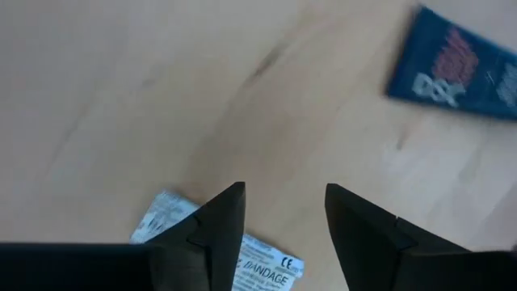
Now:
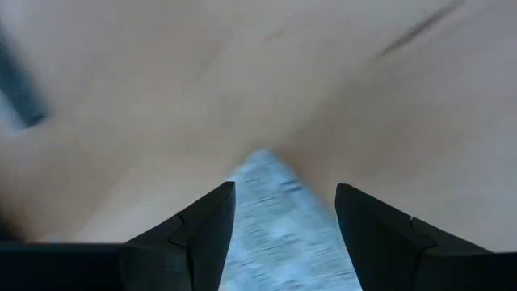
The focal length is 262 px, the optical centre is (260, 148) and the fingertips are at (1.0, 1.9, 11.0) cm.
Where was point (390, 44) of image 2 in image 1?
[252, 72]
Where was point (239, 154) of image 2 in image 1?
[145, 199]
